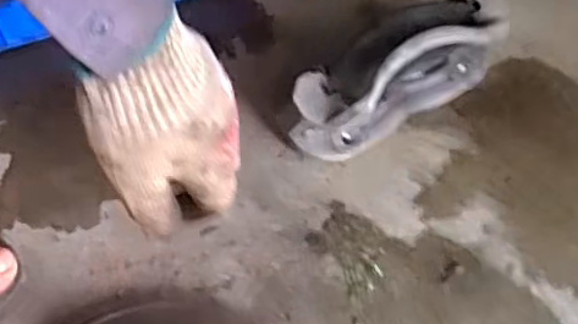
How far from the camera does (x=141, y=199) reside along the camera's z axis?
379mm

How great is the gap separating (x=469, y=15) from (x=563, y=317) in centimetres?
24.8

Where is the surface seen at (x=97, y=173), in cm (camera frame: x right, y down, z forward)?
(-16.5, 0.9, 59.0)

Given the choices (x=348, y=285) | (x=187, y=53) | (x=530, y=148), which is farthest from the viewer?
(x=530, y=148)

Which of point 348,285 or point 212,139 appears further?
point 348,285

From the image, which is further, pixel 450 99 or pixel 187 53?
pixel 450 99

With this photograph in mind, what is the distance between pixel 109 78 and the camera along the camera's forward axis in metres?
0.321

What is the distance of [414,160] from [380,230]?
2.80 inches

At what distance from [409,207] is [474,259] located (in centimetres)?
6.6

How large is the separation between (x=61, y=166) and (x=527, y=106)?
0.411m

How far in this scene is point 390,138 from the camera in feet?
2.010

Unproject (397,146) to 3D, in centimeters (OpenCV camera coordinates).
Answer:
(9.2, -1.3, 61.2)

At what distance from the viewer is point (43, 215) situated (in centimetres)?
57.4

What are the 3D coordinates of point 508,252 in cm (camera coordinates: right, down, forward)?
(17.4, 7.2, 57.1)

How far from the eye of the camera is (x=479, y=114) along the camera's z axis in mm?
630

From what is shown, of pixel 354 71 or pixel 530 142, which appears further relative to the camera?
pixel 530 142

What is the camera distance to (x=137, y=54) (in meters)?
0.327

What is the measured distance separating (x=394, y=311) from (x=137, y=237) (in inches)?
8.41

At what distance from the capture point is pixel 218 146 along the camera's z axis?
376 mm

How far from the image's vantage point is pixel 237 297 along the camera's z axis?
54.6cm

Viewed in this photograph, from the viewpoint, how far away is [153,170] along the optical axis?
363 mm

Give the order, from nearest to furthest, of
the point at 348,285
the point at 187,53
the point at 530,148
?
the point at 187,53 → the point at 348,285 → the point at 530,148

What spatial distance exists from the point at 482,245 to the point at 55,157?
1.203 feet
